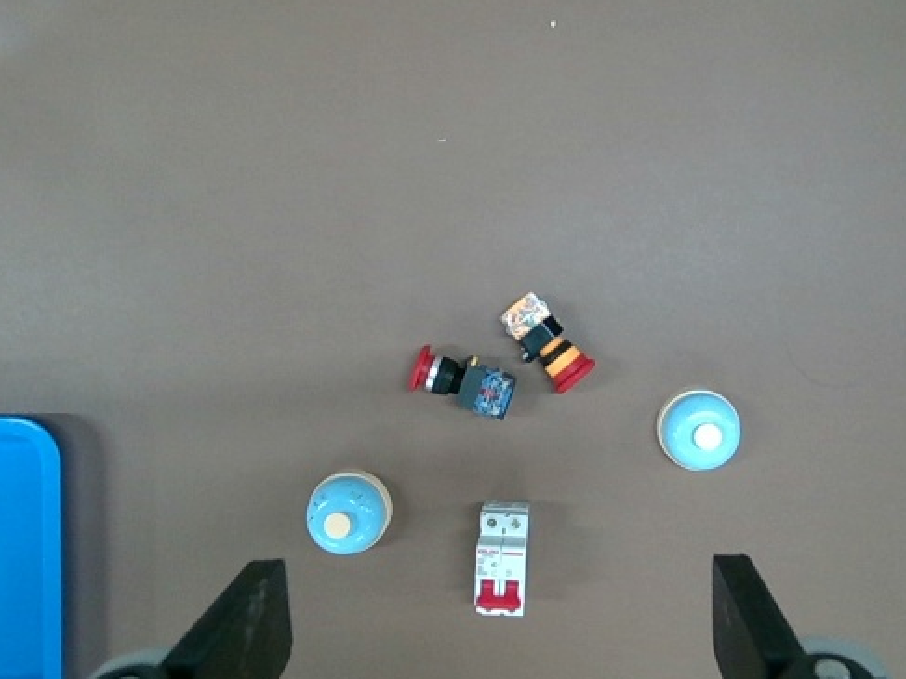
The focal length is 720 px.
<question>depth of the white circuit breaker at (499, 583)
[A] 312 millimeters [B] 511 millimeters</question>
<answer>B</answer>
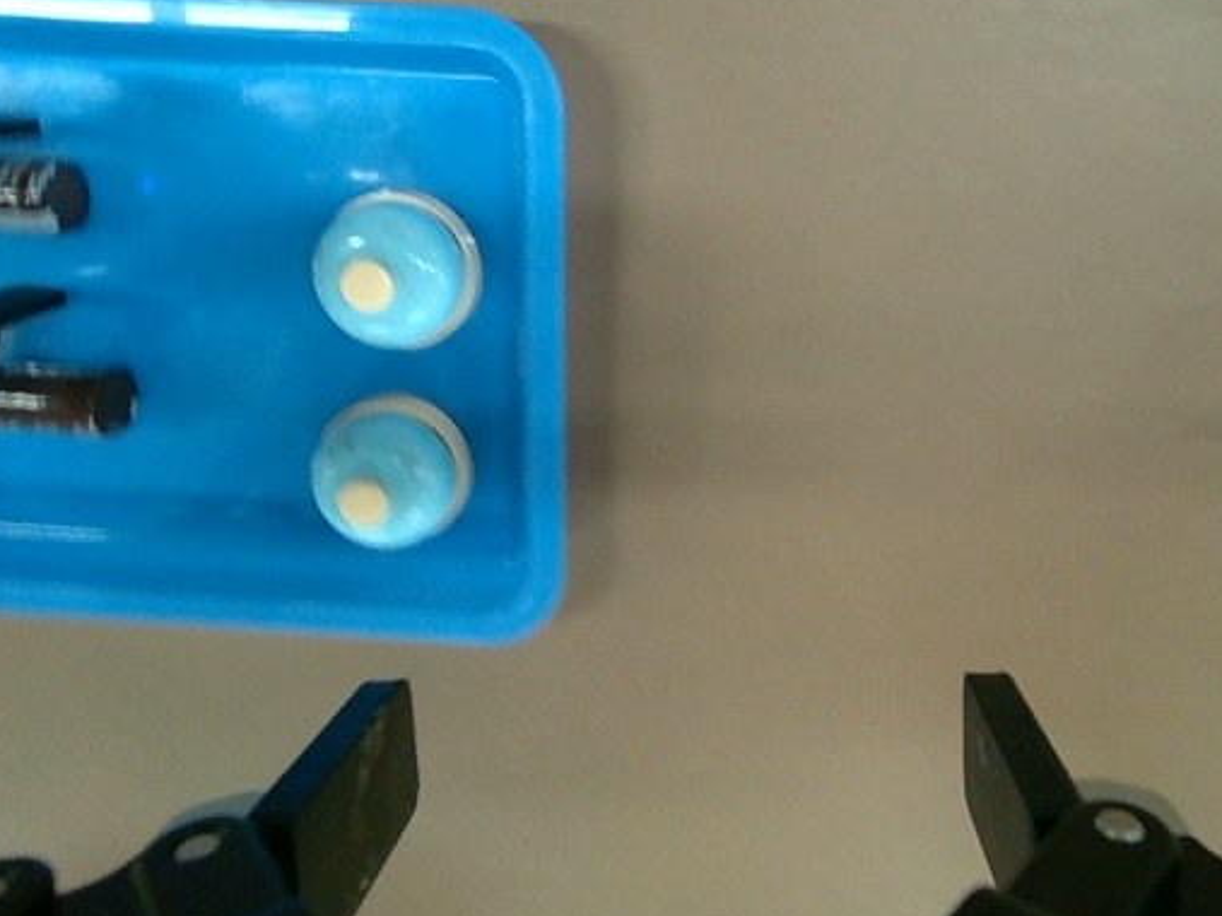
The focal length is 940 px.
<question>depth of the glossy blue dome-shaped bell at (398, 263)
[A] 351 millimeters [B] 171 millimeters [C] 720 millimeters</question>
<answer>A</answer>
